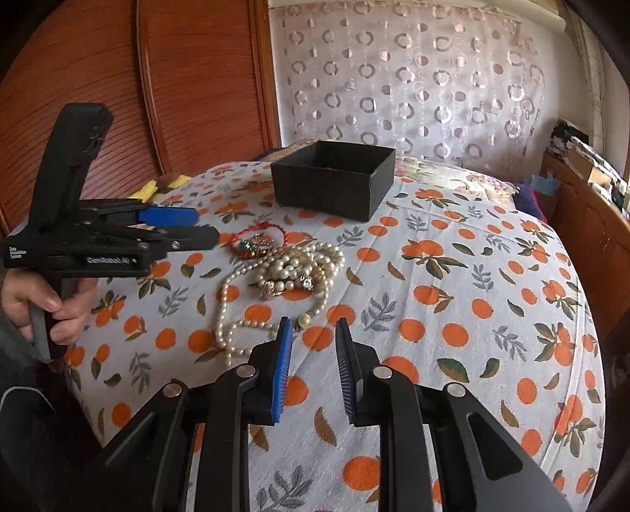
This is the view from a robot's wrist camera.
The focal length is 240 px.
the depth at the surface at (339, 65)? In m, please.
Around 1.551 m.
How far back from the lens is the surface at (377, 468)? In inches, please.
3.6 in, roughly.
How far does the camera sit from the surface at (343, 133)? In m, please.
Its depth is about 1.986 m.
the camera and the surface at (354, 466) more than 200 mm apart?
No
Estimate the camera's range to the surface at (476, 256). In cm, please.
About 20.9 cm.
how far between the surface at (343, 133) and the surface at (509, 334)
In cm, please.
I'd say 224.5 cm.
